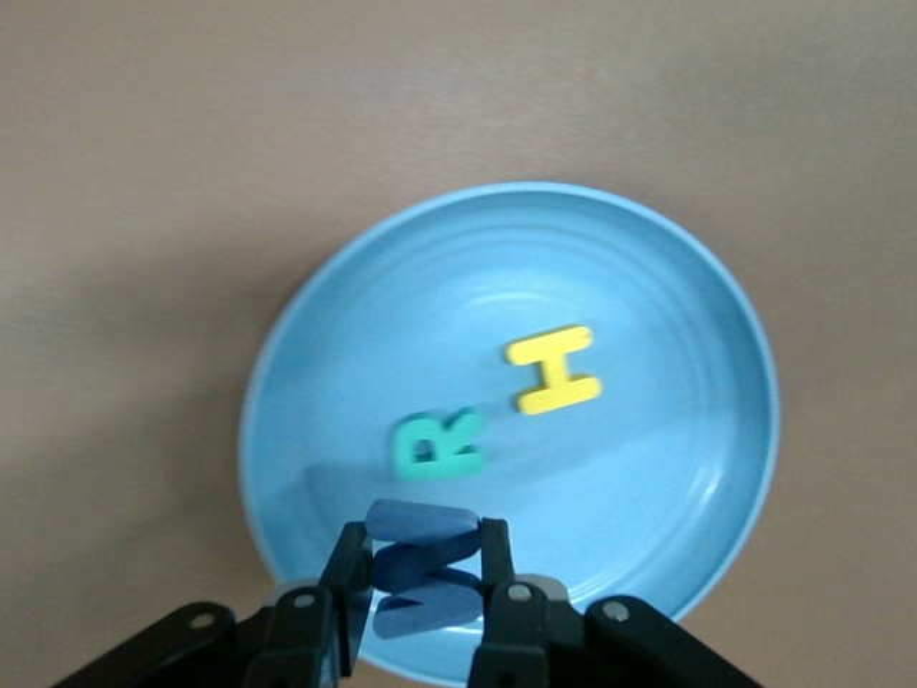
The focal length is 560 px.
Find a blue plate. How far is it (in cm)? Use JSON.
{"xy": [628, 490], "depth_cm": 23.2}
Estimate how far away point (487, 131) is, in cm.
19.8
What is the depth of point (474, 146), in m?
0.199
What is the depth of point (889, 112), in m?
0.214
